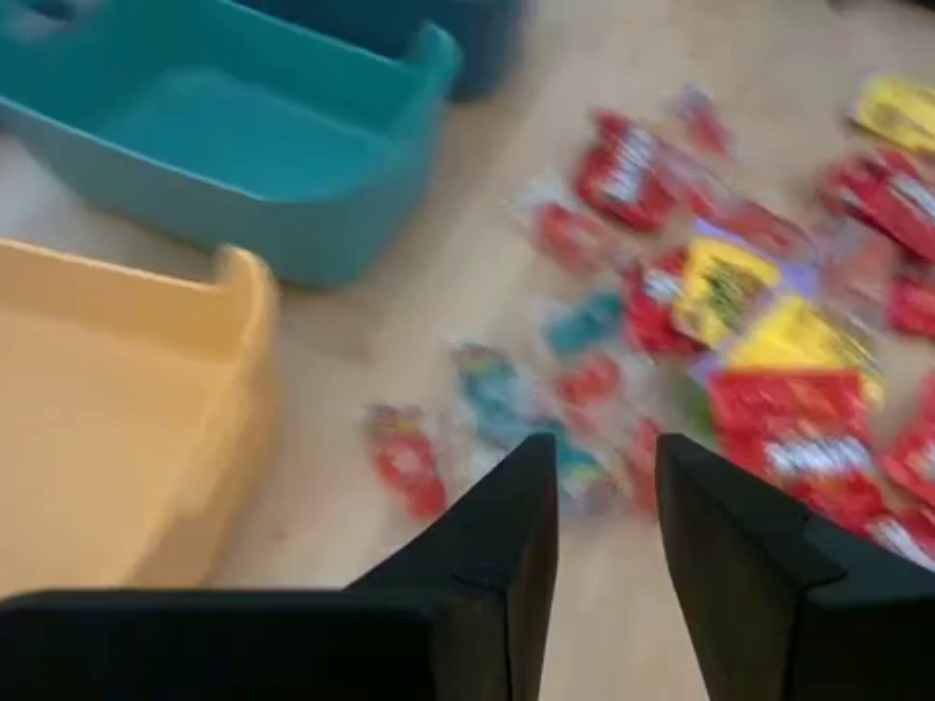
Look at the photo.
| the teal bin located at (224, 125) alignment move from the gripper's centerline | 20 centimetres to the left / 6 centimetres up |
| end effector lateral offset to the yellow bin located at (100, 372) | 21 centimetres to the left |
| the teal bin located at (224, 125) distance along gripper axis | 29 centimetres |
